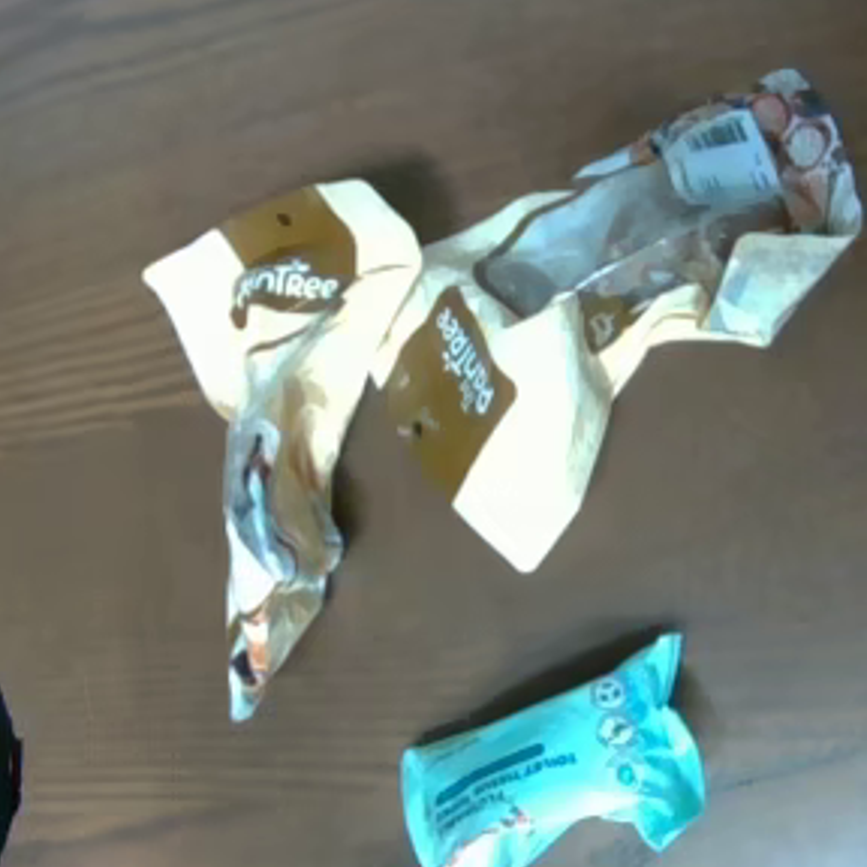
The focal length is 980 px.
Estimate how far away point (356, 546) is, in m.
0.434
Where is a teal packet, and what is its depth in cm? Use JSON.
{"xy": [585, 757], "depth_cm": 34.0}
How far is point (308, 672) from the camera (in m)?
0.429
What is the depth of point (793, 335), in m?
0.393
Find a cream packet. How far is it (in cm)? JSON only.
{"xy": [681, 254], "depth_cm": 37.4}
